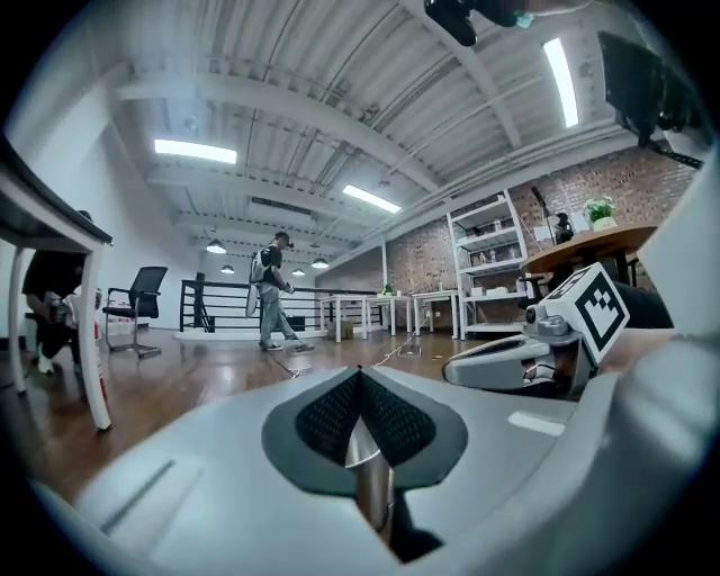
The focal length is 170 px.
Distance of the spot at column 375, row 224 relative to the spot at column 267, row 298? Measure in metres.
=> about 3.31 metres
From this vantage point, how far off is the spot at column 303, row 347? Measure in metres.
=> about 2.21 metres
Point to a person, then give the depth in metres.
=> column 270, row 298, 2.01 metres
